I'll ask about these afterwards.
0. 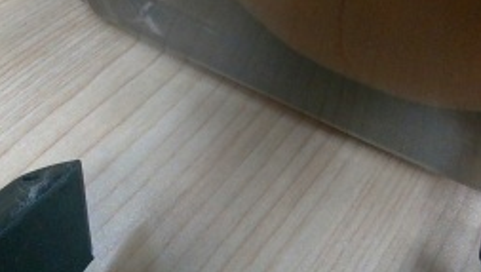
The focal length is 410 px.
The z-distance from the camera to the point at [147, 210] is 11 centimeters.
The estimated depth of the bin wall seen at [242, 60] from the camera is 12 centimeters.
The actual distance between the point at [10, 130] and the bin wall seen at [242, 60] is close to 7 centimeters.
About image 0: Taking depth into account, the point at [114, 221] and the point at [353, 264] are 6 centimeters apart.
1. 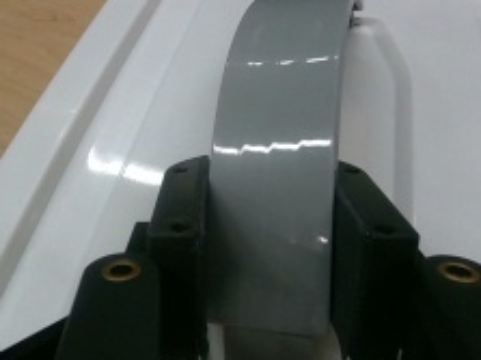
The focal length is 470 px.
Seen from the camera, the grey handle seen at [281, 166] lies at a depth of 9 centimeters.
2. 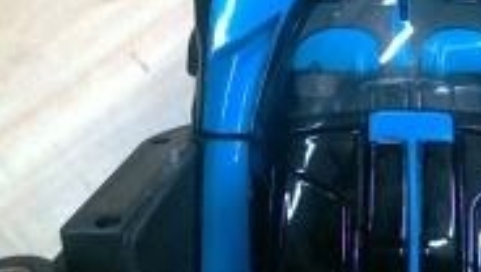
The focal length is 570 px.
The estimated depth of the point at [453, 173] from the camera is 7 centimeters.
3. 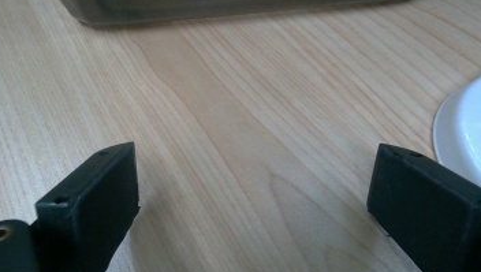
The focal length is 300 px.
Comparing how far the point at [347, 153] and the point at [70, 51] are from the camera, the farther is the point at [70, 51].
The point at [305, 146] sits 12 centimeters from the camera.
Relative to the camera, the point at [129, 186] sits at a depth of 8 centimeters.
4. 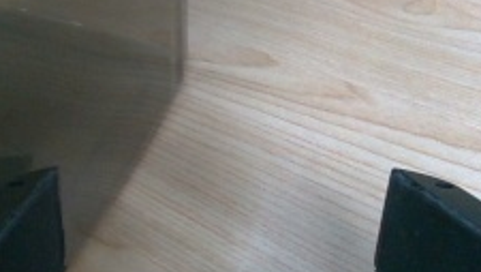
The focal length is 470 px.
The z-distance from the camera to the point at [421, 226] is 9 centimeters.
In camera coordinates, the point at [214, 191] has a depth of 15 centimeters.
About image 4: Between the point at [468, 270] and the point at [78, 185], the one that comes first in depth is the point at [468, 270].
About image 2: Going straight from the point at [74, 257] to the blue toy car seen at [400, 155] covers 4 centimeters.
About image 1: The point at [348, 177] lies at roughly 10 centimeters from the camera.
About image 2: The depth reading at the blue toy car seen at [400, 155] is 7 centimeters.
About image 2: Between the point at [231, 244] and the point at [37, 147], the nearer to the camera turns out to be the point at [231, 244].
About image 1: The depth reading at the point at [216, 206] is 9 centimeters.
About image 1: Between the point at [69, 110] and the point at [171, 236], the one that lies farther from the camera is the point at [69, 110].
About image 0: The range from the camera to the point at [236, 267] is 10 centimeters.
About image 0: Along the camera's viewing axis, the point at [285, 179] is 11 centimeters out.
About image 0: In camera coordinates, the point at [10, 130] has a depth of 12 centimeters.
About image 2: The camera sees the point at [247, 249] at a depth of 8 centimeters.
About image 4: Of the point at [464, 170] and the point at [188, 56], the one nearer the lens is the point at [464, 170].
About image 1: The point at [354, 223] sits 8 centimeters from the camera.
